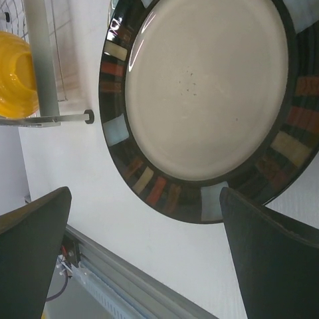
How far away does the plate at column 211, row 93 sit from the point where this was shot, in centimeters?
20.6 centimeters
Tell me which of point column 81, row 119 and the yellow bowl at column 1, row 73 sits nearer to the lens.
the yellow bowl at column 1, row 73
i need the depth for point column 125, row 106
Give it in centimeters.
27.2 centimeters
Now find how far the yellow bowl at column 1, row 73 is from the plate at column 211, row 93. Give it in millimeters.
295 millimeters
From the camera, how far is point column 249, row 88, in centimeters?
18.3 centimeters
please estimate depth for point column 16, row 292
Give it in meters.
0.086 meters
